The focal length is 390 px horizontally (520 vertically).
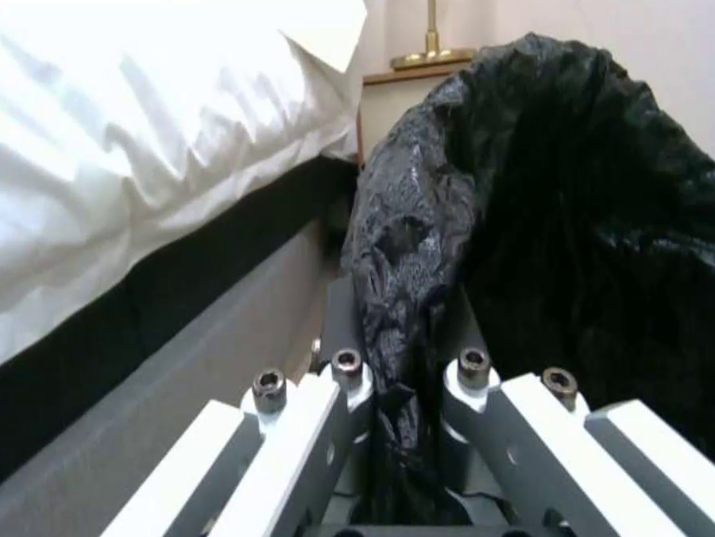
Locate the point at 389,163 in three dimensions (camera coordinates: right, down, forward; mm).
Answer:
(12, -30, 146)

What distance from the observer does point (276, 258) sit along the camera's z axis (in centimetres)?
79.1

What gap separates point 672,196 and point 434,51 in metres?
0.928

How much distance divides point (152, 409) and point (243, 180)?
270 millimetres

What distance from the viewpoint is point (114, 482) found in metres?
0.424

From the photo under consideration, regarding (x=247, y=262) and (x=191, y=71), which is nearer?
(x=191, y=71)

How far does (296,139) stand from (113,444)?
476 mm

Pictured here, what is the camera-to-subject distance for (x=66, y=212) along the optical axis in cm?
32.4

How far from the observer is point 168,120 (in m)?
0.438

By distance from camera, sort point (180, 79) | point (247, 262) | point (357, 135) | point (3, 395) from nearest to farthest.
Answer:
point (3, 395), point (180, 79), point (247, 262), point (357, 135)

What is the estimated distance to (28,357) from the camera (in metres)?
0.346

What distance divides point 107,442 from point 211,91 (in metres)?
0.342

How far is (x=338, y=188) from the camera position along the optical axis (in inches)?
43.00

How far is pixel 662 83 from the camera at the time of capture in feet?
3.459

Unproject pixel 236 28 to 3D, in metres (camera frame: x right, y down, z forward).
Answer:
(-0.188, -0.280, 0.600)

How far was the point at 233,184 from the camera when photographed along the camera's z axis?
56.8 centimetres

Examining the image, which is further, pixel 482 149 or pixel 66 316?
pixel 66 316
